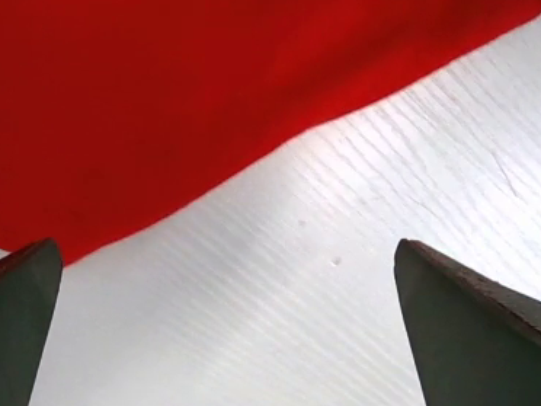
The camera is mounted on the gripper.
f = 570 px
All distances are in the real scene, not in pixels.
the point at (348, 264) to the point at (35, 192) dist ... 0.121 m
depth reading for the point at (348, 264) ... 0.230 m
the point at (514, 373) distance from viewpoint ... 0.092 m
